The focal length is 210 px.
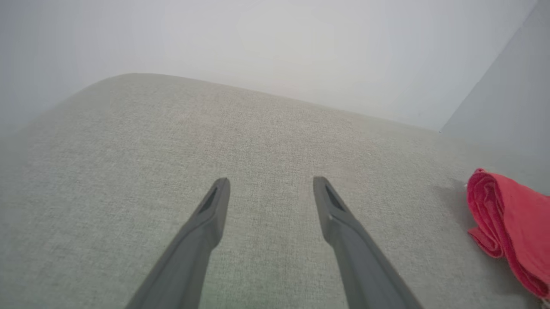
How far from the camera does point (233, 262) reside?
0.152 metres

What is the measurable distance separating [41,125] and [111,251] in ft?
0.725

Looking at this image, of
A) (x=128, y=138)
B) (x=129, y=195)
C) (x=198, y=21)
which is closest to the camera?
(x=129, y=195)

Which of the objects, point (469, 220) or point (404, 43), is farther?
point (404, 43)

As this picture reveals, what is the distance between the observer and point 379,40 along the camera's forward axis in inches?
21.22

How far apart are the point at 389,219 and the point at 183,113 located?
11.03 inches

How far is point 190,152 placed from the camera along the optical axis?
0.231 meters

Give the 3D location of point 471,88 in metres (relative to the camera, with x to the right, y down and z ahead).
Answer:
(0.577, -0.172, 0.594)

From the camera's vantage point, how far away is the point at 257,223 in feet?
0.579

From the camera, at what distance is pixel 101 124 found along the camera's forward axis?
252 millimetres

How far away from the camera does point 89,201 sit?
168mm

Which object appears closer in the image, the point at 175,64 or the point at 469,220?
the point at 469,220

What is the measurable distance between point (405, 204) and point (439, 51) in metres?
0.543

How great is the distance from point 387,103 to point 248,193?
0.603 metres

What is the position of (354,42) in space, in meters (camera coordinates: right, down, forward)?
(0.210, -0.275, 0.546)

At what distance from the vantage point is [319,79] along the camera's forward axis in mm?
611

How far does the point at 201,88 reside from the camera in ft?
1.241
